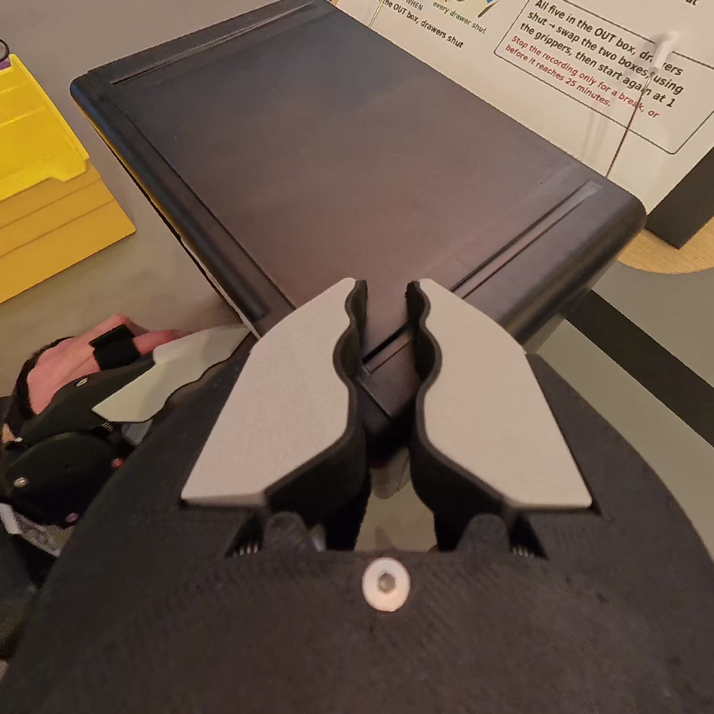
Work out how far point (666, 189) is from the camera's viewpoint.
18.7 cm.

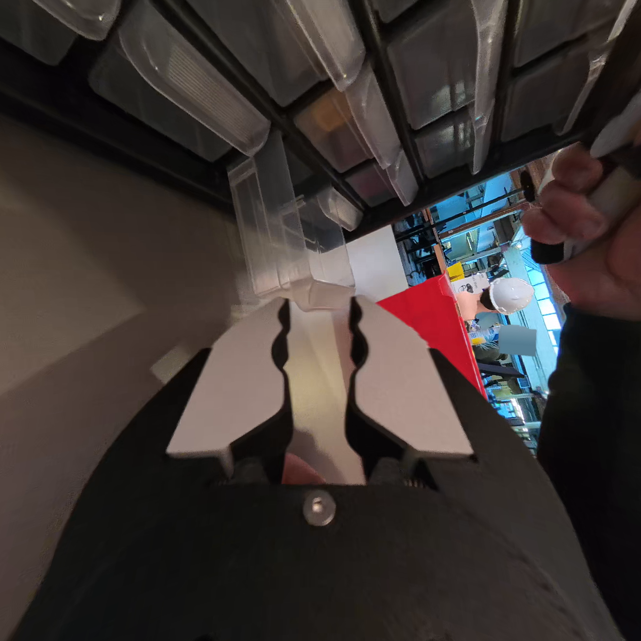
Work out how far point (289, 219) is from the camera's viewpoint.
12.2 cm.

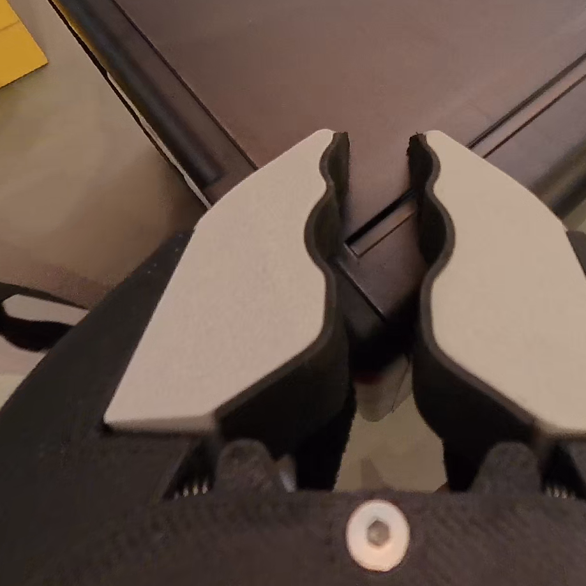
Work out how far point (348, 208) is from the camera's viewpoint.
13.4 cm.

